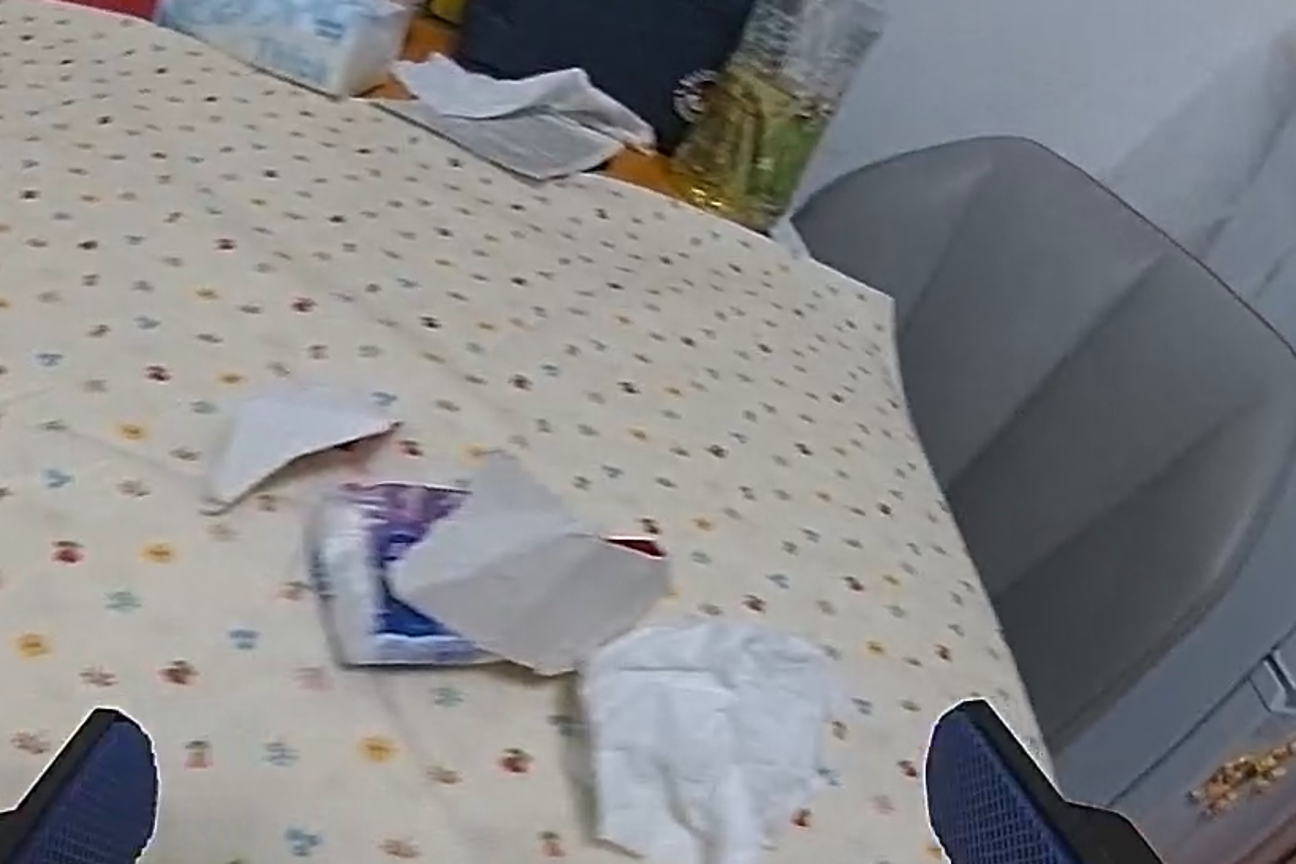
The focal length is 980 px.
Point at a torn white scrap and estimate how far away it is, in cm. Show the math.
Position in the image: (290, 437)
Opposite edges: (208, 467), (359, 396)
Span in the image = √((359 - 208)² + (467 - 396)²) = 167 px
True span ≈ 5.2 cm
Depth = focal length × true span / span in the image = 980 × 5.2 / 167 = 30.5 cm
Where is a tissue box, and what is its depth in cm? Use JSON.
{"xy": [285, 5], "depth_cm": 50.8}
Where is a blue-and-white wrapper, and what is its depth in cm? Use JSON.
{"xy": [393, 576], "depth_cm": 24.5}
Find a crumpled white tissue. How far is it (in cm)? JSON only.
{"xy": [704, 742], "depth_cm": 23.6}
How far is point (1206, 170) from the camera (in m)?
1.007
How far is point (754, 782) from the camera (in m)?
0.239
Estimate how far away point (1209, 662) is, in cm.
94.8
